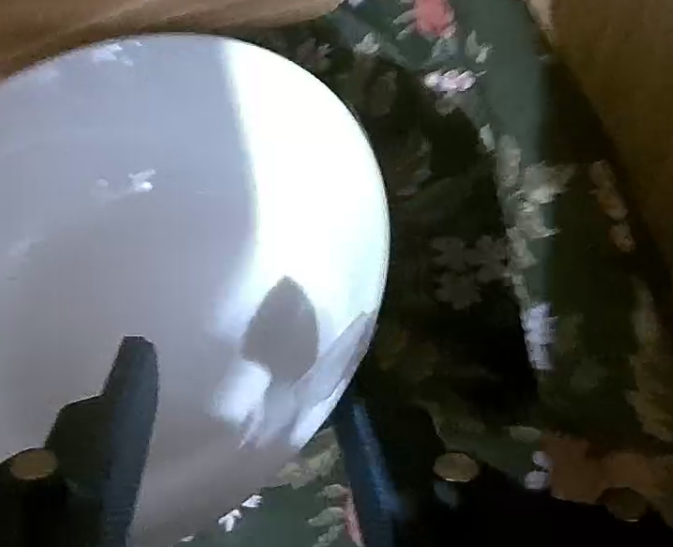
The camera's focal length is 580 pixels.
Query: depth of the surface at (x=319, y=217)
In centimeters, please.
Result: 13.1 centimeters
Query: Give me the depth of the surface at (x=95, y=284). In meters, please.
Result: 0.158 meters
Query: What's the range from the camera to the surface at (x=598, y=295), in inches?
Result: 4.0 inches
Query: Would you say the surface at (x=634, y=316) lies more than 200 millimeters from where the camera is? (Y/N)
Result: N
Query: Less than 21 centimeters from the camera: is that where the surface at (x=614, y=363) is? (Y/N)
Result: Y
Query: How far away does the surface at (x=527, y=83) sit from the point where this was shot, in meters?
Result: 0.115 meters
